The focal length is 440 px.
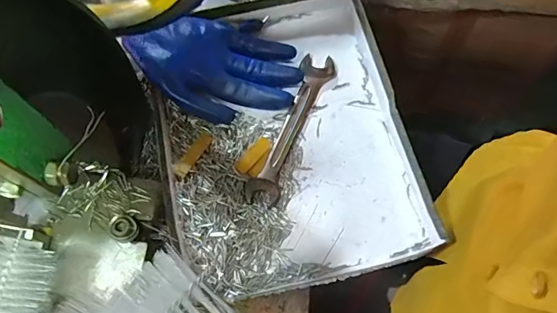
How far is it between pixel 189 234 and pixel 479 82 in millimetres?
905

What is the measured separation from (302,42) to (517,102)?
0.809 metres

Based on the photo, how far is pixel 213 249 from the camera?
400 millimetres

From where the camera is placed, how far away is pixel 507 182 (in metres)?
0.388

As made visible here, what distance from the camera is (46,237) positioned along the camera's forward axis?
34.4 centimetres

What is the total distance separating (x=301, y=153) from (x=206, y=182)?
3.93 inches

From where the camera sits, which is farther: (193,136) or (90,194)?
(193,136)

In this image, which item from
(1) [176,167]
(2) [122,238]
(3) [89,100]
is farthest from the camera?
(1) [176,167]

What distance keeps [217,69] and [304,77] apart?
92 mm

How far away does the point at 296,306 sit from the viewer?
396mm

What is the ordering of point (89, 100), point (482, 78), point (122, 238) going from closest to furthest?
1. point (122, 238)
2. point (89, 100)
3. point (482, 78)

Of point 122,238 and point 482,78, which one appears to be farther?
point 482,78

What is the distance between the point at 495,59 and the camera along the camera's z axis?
1.010m

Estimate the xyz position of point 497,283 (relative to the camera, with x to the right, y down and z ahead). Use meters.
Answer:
(0.134, 0.078, 0.269)

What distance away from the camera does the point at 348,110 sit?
18.25 inches

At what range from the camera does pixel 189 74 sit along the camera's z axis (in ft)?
1.419

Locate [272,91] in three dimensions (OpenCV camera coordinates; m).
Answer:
(-0.007, -0.066, 0.450)

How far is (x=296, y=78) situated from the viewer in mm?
459

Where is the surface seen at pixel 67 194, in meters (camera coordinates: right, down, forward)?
(-0.179, 0.032, 0.362)

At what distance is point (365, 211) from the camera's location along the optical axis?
1.397 feet

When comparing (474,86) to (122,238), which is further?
(474,86)

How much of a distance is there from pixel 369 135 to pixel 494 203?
0.134 meters

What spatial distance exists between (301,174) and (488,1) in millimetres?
634
